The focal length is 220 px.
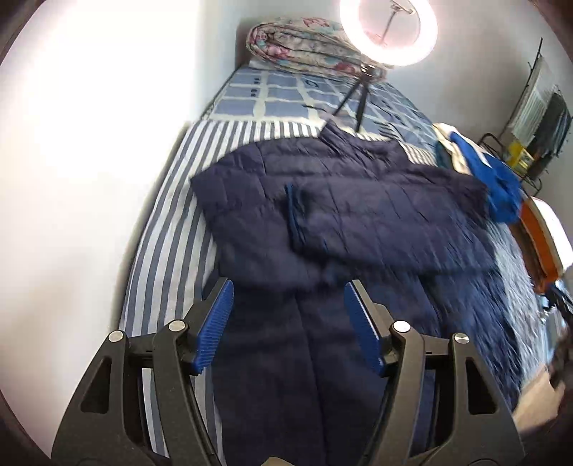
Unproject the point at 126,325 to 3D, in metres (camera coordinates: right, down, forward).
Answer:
(-0.190, 0.116, 0.192)

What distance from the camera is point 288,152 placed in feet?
1.279

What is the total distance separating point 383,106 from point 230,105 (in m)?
0.659

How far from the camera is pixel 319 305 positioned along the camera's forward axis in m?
0.233

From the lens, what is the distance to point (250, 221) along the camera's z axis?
27.8 centimetres

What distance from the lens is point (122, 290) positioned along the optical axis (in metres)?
0.240

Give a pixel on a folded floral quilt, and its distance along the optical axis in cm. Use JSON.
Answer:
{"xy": [297, 47], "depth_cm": 76.6}

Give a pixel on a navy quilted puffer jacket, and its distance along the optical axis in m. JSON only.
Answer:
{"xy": [271, 229], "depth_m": 0.278}

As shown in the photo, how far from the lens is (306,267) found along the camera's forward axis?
0.254 m

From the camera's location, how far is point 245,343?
19.6 cm

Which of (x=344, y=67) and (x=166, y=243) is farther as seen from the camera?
(x=344, y=67)

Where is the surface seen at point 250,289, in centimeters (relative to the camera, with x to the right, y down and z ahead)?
(-3.9, 6.6, 22.8)

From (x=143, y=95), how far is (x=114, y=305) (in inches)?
12.12

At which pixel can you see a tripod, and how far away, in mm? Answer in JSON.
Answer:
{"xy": [361, 103], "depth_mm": 515}

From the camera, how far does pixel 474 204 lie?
37.2 centimetres

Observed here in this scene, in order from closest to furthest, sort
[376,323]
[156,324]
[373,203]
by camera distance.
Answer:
[376,323], [156,324], [373,203]

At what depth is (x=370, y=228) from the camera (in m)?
0.298

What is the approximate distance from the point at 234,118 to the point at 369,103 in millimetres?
608

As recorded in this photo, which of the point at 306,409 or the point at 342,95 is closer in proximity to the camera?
the point at 306,409

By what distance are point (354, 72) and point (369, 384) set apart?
1.209 m
